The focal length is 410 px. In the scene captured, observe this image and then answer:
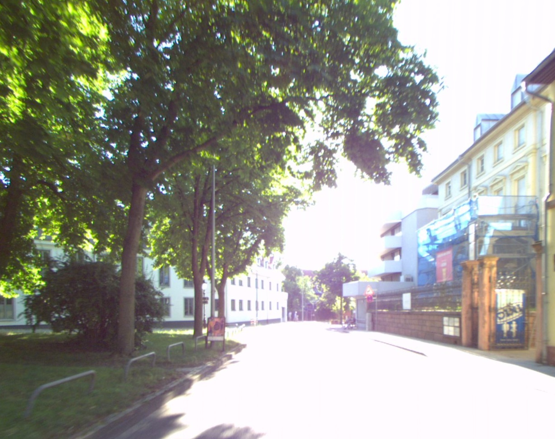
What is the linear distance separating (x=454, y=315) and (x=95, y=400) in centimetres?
1477

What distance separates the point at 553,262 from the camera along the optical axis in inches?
424

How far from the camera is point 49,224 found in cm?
2367

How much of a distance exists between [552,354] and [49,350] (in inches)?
567

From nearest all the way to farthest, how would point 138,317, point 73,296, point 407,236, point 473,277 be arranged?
point 73,296 < point 138,317 < point 473,277 < point 407,236

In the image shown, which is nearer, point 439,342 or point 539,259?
point 539,259

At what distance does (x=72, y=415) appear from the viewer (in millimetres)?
5718

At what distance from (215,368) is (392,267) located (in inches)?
1474

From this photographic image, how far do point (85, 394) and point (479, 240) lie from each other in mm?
19051

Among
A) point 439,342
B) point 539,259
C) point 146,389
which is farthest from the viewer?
point 439,342

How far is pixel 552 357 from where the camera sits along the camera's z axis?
10.1m

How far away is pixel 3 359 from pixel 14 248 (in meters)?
11.9

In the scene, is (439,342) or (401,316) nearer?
(439,342)

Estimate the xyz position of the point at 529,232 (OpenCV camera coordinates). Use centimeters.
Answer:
(1330, 73, 2121)

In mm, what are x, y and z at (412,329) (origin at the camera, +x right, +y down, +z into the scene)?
(7817, 6265, 22390)

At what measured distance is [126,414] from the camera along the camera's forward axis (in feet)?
20.1

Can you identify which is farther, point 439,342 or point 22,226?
point 22,226

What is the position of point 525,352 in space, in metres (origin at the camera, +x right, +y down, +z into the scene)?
(9.09, 4.78, 13.74)

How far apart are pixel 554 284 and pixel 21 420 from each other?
12.2 metres

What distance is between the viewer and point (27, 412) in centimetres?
579

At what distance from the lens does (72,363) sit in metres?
10.5

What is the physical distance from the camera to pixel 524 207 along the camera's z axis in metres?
20.6

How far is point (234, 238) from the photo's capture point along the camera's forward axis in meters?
27.4
